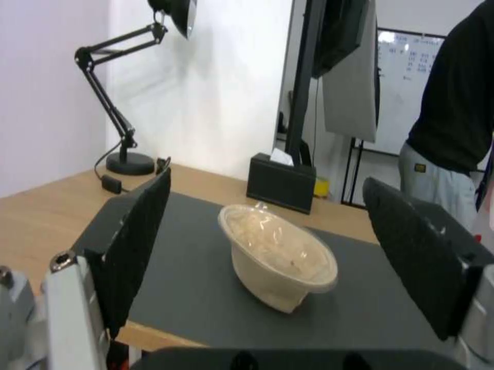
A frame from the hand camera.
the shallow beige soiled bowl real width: 13 cm
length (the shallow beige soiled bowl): 18 cm
